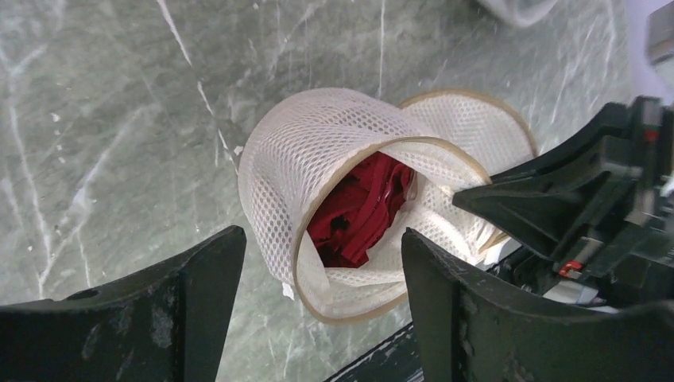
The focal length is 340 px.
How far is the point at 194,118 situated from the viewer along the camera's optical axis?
0.279 meters

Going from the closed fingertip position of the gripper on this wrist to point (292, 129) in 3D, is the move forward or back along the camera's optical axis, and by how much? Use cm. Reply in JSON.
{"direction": "forward", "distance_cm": 7.7}

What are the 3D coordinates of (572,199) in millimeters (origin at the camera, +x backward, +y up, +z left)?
(-199, -4, -138)

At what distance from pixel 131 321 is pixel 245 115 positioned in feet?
0.817

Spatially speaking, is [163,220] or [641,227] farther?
[163,220]

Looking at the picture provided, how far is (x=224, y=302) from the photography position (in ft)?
0.401

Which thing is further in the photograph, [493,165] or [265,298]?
[265,298]

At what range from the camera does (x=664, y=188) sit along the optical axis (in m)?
0.161

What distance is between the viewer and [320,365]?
1.171 ft

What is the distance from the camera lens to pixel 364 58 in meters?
0.334

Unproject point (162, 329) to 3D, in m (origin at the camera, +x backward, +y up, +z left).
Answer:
(-0.079, -0.031, 0.040)

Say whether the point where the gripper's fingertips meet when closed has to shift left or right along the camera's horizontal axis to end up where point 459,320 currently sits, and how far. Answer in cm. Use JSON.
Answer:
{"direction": "right", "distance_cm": 3.4}

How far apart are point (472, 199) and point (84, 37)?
305 millimetres

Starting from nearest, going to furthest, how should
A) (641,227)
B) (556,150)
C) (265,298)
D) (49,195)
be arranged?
(641,227), (556,150), (49,195), (265,298)

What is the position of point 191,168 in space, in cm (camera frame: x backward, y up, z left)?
(-28.2, 2.1, 11.9)

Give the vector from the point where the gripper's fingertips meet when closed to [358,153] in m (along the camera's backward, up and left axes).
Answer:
(-0.031, 0.038, -0.018)

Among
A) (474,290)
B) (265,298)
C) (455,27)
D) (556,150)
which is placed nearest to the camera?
(474,290)

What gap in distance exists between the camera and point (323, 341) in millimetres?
355

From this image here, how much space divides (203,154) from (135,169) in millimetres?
52

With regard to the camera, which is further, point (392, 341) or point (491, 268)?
point (491, 268)

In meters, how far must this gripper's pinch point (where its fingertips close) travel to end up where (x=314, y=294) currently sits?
0.082

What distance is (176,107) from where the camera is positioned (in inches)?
10.70

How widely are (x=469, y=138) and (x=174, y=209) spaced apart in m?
0.257

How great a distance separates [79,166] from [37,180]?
0.089 feet

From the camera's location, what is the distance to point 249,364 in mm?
324

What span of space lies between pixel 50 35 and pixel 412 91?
30.5 centimetres

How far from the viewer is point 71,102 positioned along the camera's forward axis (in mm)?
244
